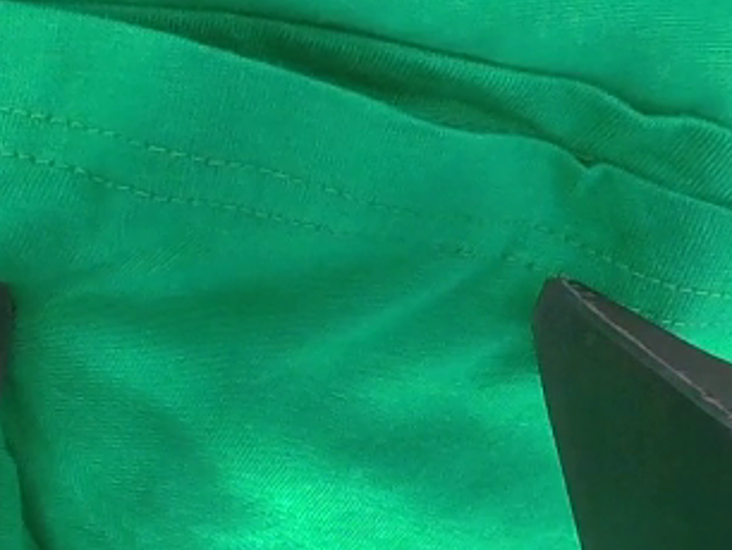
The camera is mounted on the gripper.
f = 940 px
Input: So how far is the surface at (367, 445) from the surface at (498, 539), in inches? Format: JSON
Output: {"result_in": 1}
Input: the depth at the stitched hem at pixel (228, 151), in inches? Format: JSON
Output: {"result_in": 5}
Input: Checking: how far is the surface at (503, 469) from my camera right now, in inches? Format: JSON
Output: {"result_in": 6}
Input: Please tell me the depth of the surface at (498, 539) as seen from the camera. Report lengths in inches. Format: JSON
Output: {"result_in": 6}
